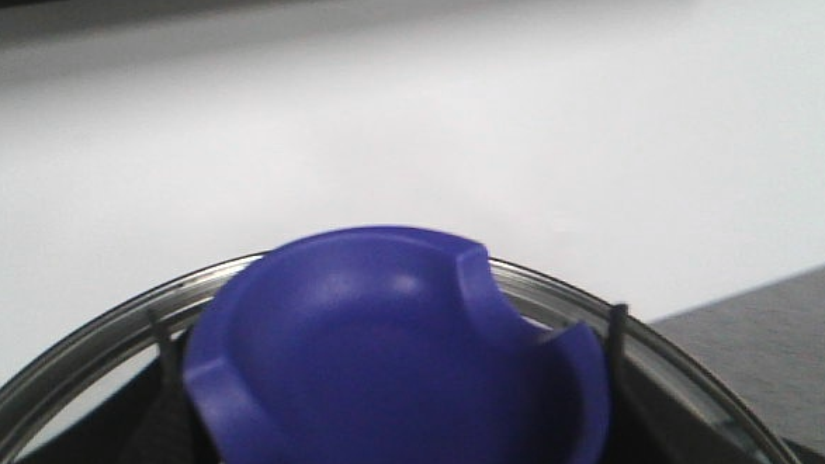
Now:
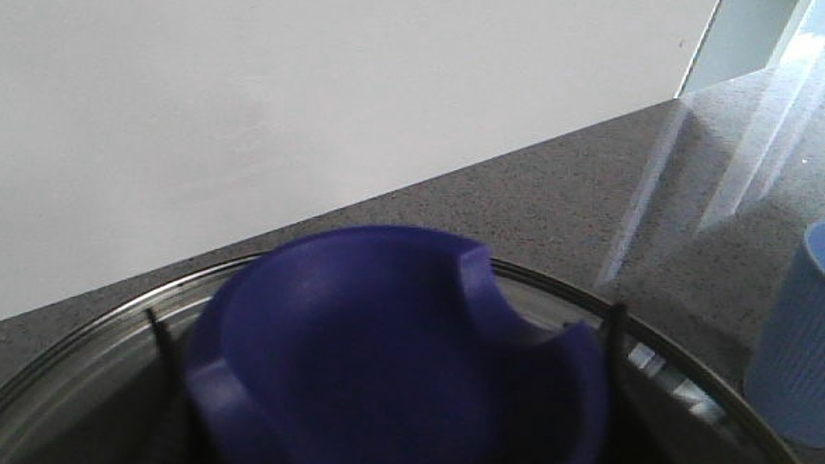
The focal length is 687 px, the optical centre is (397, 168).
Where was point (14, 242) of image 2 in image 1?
hidden
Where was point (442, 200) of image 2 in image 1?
[754, 317]
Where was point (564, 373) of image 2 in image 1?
on the gripper
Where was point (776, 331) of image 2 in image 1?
out of view
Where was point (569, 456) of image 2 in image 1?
on the gripper
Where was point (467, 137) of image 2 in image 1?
[777, 250]
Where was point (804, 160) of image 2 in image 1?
out of view
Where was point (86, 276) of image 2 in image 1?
hidden
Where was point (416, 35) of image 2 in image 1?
[712, 160]
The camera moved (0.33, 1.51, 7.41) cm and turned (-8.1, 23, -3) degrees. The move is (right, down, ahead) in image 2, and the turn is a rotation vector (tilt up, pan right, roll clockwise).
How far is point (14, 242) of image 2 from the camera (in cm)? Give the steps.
In image 1: hidden, so can't triangulate
Depth by eye ~ 35.8 cm
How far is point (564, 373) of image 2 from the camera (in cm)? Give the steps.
In image 1: it moves with the camera, so can't triangulate
Depth by eye ~ 8.9 cm
